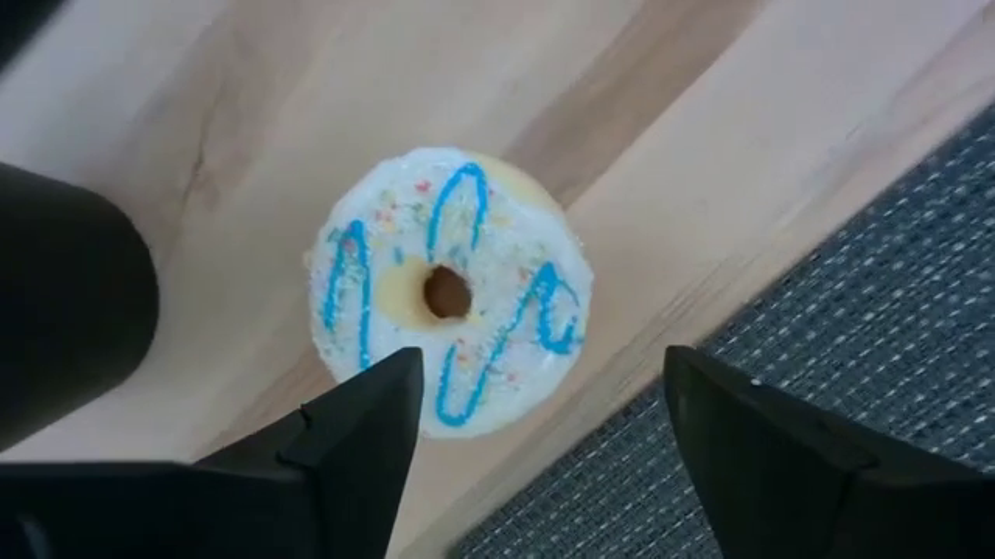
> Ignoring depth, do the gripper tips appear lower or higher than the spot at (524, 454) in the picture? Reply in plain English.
The gripper tips are higher in the picture.
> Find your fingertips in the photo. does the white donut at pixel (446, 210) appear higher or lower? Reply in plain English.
The white donut at pixel (446, 210) is higher in the photo.
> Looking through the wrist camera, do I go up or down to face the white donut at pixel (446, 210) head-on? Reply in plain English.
Up, in the camera frame.
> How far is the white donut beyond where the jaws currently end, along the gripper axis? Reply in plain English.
About 1.5 inches, forward only.
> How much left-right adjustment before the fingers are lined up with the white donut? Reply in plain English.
Just about 1.0 inches to the left.
